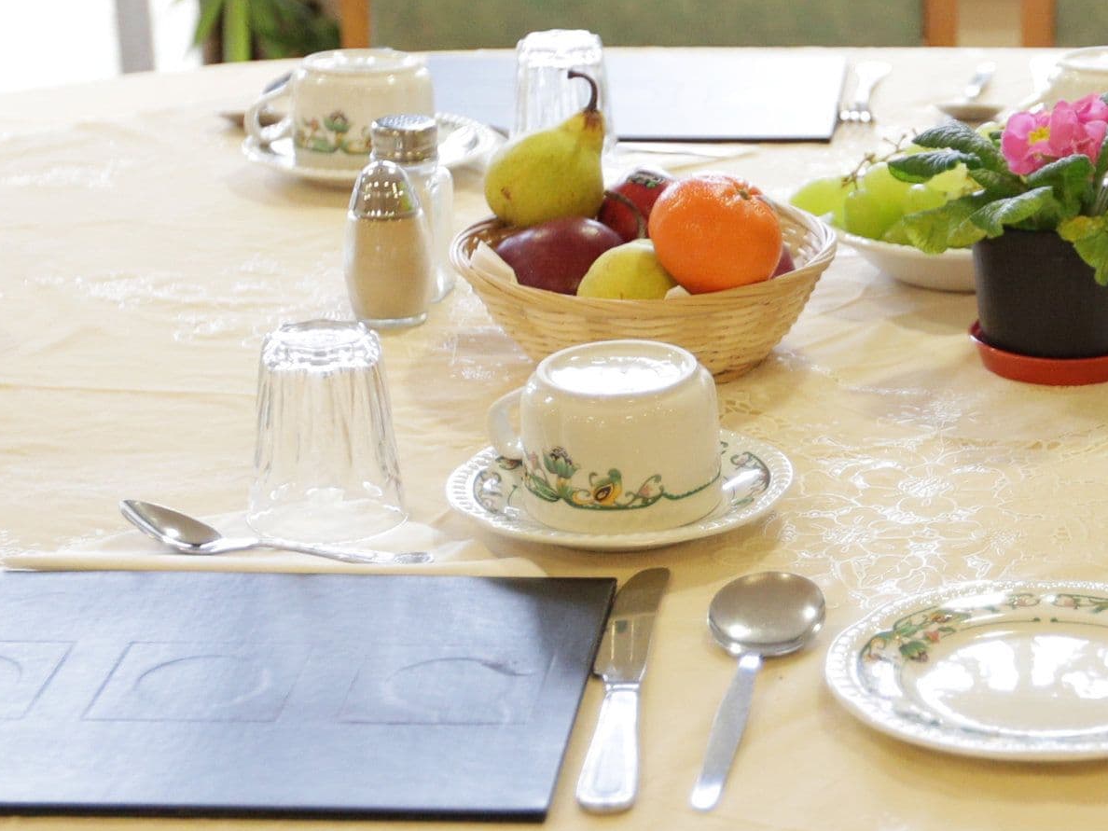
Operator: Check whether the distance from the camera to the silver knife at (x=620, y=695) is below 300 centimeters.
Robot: yes
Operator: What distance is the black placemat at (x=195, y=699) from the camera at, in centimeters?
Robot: Somewhere near 130.3 centimeters.
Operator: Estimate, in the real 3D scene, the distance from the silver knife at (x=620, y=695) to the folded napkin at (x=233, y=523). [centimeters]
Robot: I get 24.0 centimeters.
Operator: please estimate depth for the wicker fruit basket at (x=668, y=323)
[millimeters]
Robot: It's about 1590 millimeters away.
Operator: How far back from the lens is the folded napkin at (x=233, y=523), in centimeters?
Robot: Around 146.5 centimeters.
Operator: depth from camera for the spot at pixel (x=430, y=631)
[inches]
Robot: About 53.4 inches.
